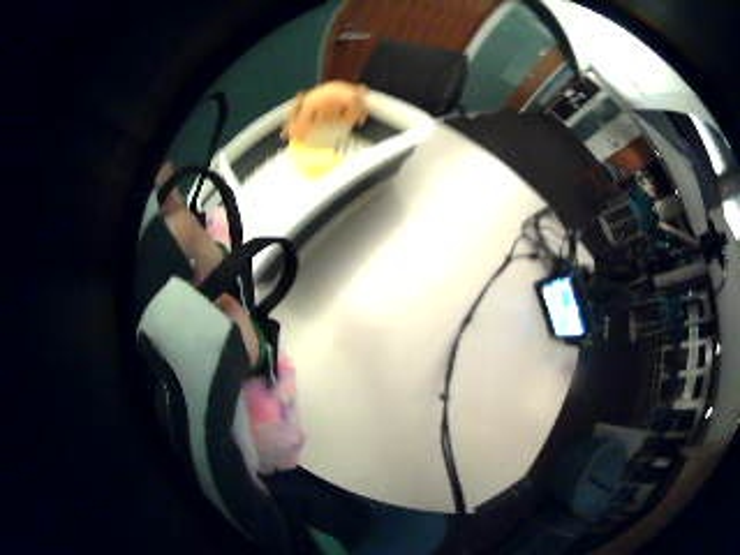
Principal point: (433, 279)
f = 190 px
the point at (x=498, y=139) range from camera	49.7 in
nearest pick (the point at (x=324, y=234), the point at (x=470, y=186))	the point at (x=324, y=234)
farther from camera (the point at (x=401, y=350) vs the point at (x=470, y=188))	the point at (x=470, y=188)
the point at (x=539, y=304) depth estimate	13.5 in
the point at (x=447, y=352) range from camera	10.6 in
